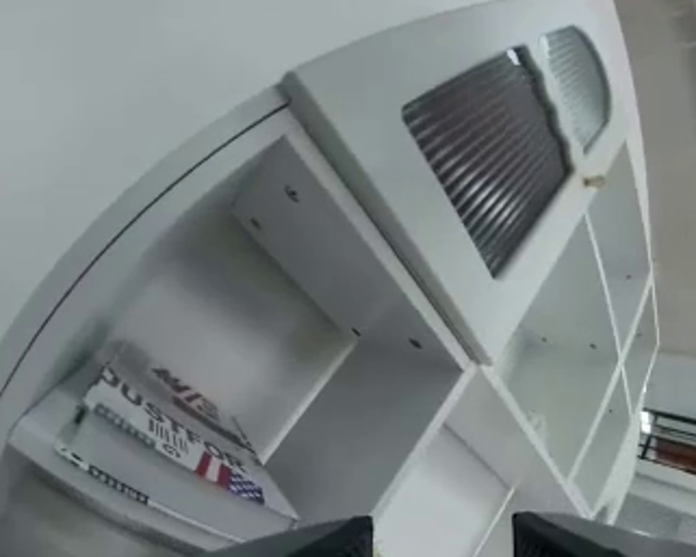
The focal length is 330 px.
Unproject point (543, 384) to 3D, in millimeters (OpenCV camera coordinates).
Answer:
(443, 233, 630)

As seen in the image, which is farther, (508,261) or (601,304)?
(601,304)

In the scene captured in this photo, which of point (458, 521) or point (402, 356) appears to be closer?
point (402, 356)

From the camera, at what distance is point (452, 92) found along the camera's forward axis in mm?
278

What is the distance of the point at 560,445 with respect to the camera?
49.5cm

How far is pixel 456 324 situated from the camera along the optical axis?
0.944 feet

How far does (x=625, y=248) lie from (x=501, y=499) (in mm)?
777

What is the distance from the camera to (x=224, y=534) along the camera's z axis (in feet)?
0.612

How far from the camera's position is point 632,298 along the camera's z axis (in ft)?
2.050

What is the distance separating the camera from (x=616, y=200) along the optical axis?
595mm

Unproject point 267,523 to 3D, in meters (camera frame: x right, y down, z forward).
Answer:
(-0.070, 0.174, 0.203)

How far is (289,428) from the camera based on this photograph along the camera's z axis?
0.455m

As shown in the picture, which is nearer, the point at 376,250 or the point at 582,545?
the point at 582,545

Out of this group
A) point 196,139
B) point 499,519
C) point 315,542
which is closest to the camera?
point 315,542

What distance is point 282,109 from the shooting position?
22.5 cm

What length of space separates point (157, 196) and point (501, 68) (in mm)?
337

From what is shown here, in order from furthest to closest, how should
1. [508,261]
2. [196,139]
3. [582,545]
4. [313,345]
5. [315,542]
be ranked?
1. [313,345]
2. [508,261]
3. [196,139]
4. [315,542]
5. [582,545]

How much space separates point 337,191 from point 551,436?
0.626 metres

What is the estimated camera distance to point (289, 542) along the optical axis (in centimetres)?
6.6

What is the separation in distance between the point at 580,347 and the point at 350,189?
2.225 ft

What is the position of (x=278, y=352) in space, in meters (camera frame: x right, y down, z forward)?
(-0.101, 0.102, 0.469)

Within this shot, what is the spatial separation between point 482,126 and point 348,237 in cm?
17.4

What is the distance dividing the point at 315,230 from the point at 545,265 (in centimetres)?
26.1
